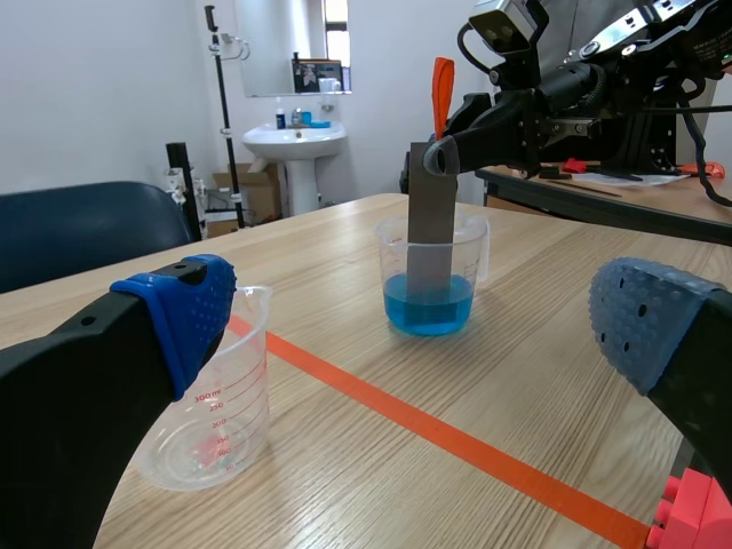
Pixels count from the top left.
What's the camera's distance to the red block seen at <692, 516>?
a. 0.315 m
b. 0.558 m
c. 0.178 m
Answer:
c
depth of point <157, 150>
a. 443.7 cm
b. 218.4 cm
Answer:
b
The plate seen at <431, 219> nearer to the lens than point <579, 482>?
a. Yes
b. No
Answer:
b
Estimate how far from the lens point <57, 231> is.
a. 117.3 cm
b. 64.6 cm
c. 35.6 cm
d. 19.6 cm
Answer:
b
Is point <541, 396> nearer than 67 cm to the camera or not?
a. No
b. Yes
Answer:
b
